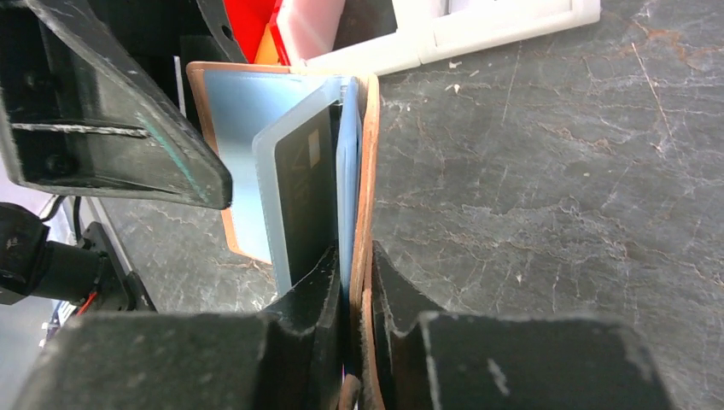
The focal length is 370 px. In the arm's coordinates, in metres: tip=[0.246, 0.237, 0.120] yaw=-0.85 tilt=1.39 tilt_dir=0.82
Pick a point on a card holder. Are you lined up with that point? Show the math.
Card holder: at (239, 120)
Spot straight below the gripper: (356, 247)
Error right in the image ≈ -0.034 m
Error up in the image ≈ 0.050 m
Image right, in the arm's axes = (cos(yaw), sin(yaw)) = (cos(-0.85), sin(-0.85)) = (0.660, -0.751)
Image up, in the arm's axes = (-sin(yaw), cos(yaw)) = (0.751, 0.660)
Move = error right × image right + error up × image up = -0.034 × (0.660, -0.751) + 0.050 × (0.751, 0.660) = (0.015, 0.059) m
Goal = tip + move = (0.246, 0.237) + (0.015, 0.059) = (0.261, 0.296) m
Length of the move = √(0.015² + 0.059²) = 0.061 m
Lined up (within 0.02 m)? 0.061 ≥ 0.02, so no
